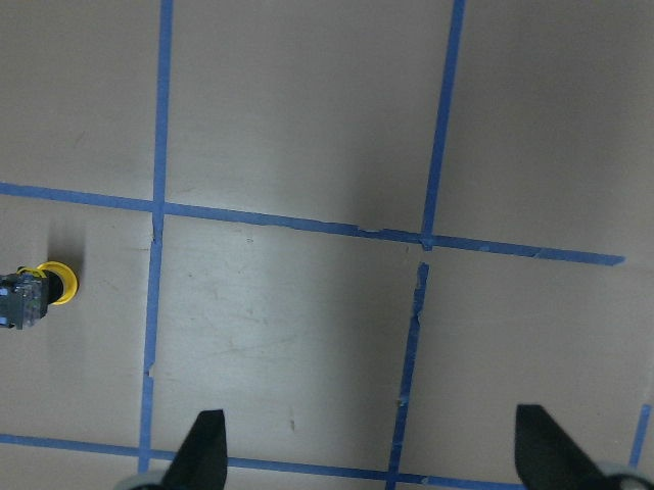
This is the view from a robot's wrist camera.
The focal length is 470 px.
How far into the scene is the spot at (197, 206), counting from the camera?
Answer: 41.4 cm.
Along the viewing direction, how far away is the spot at (603, 211)?
Answer: 42.8 cm.
Depth estimate for the spot at (310, 29), please.
Answer: 39.1 cm.
